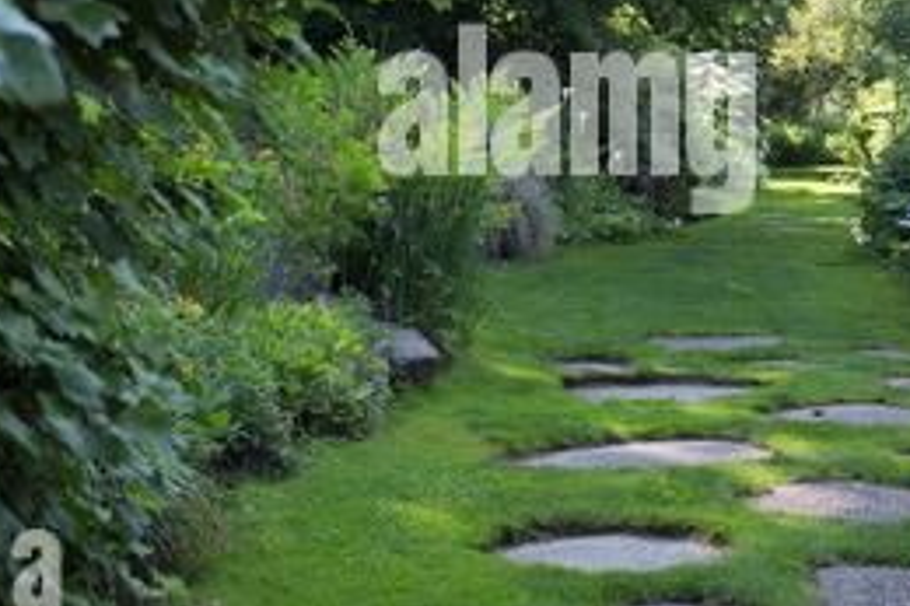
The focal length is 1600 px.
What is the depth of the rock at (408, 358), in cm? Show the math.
Endpoints: (383, 355), (444, 355)
Physical span ≈ 27.7 cm
Apparent span = 444 - 383 = 61 px
Depth = focal length × physical span / apparent span = 1600 × 27.7 / 61 = 726.6 cm
